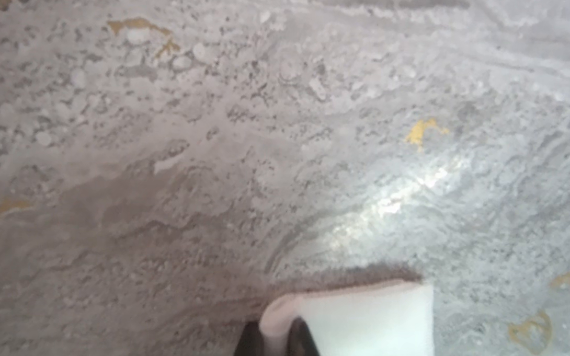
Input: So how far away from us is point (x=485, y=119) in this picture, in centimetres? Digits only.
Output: 9.7
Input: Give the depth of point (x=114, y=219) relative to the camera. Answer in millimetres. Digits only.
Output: 90
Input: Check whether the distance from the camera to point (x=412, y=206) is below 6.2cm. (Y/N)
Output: N
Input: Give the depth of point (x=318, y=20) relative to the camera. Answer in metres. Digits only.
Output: 0.084
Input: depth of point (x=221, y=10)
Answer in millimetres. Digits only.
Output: 81
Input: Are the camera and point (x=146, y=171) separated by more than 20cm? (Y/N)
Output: N
